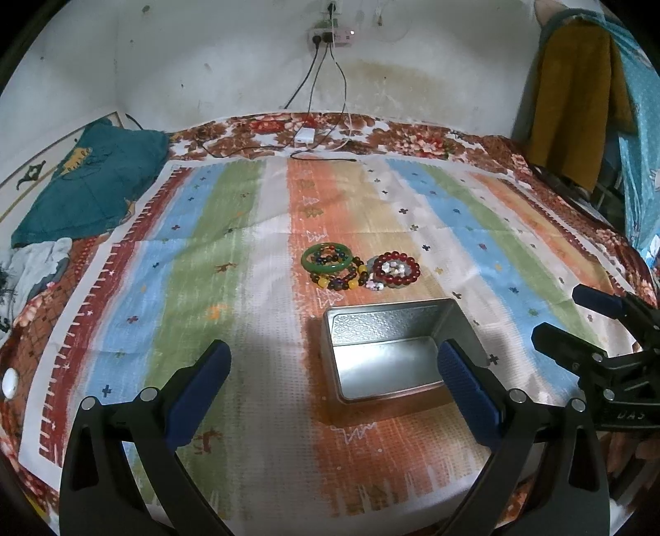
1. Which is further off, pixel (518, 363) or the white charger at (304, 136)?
white charger at (304, 136)
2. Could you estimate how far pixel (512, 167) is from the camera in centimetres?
91.9
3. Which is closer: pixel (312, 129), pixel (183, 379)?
pixel (183, 379)
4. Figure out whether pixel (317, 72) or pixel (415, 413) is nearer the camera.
pixel (415, 413)
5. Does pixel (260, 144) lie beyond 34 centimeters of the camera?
Yes
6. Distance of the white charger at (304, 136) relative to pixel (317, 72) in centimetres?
33.0
